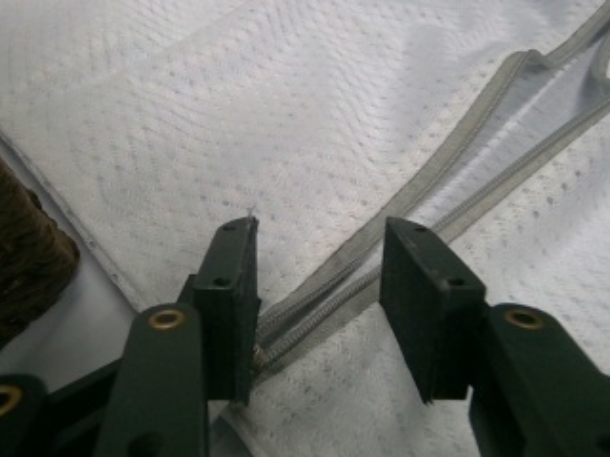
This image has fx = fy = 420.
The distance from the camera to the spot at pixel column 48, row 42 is 15.6 cm.
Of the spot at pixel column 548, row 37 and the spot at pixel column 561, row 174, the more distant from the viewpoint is the spot at pixel column 548, row 37.
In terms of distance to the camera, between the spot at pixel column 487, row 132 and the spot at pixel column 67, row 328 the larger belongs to the spot at pixel column 487, row 132.
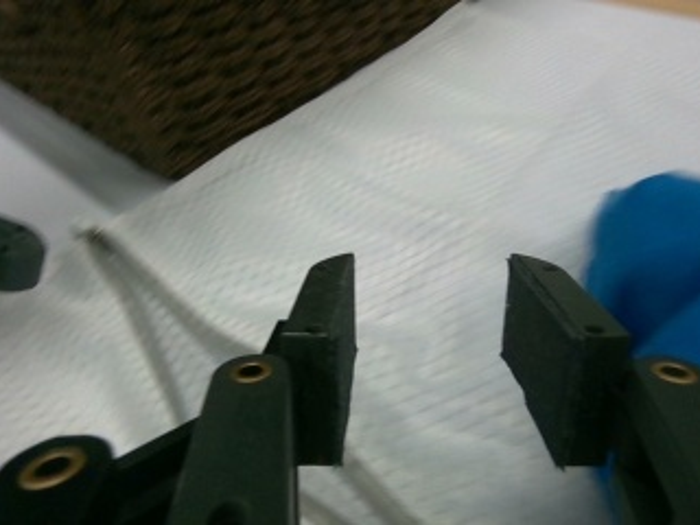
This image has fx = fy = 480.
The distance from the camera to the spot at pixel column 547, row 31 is 32.9 cm.
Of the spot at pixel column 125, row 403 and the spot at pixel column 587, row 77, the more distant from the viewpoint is the spot at pixel column 587, row 77.
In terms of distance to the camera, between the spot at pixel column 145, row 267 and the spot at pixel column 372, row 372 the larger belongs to the spot at pixel column 145, row 267.
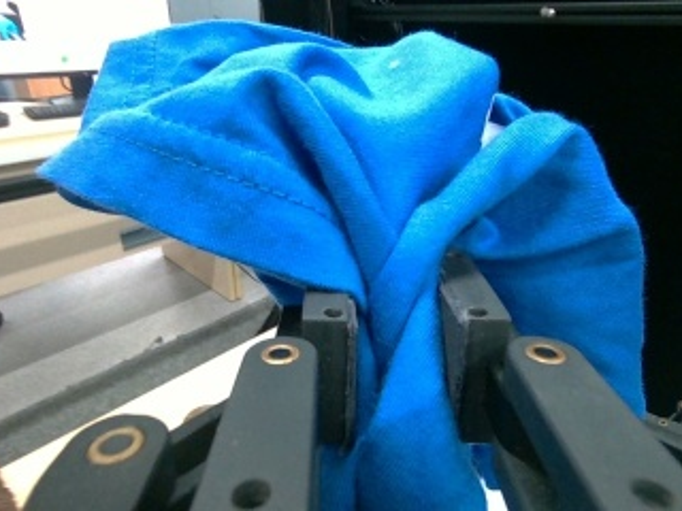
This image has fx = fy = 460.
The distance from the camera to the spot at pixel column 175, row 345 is 159.7 cm.
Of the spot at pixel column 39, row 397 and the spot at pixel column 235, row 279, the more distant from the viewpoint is the spot at pixel column 235, row 279.
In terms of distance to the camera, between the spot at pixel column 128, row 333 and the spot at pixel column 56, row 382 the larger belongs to the spot at pixel column 128, row 333.
